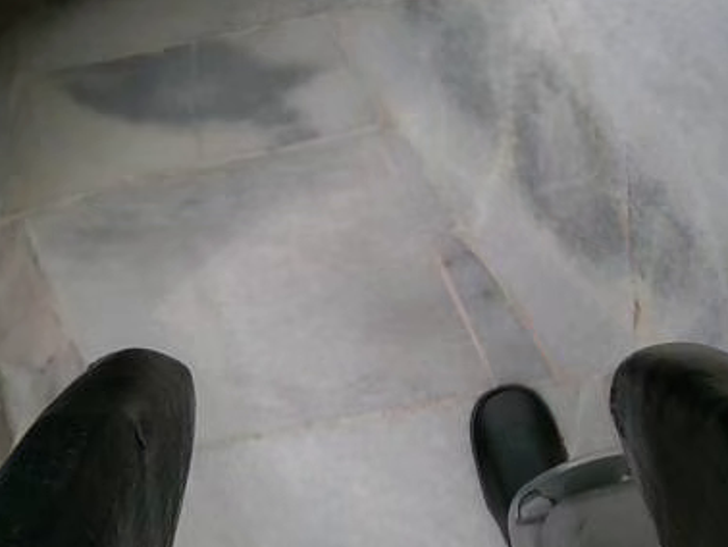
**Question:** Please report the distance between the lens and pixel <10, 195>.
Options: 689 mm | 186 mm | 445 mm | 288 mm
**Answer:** 689 mm

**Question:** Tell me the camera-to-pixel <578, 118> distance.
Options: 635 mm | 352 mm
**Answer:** 635 mm

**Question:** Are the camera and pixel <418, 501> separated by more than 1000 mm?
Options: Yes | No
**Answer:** No

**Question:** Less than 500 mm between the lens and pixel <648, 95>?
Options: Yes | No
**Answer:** No

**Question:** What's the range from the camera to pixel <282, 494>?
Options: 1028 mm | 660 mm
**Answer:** 660 mm

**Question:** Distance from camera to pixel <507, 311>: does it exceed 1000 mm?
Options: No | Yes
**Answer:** No

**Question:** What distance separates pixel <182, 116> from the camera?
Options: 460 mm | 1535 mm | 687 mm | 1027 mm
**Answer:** 687 mm

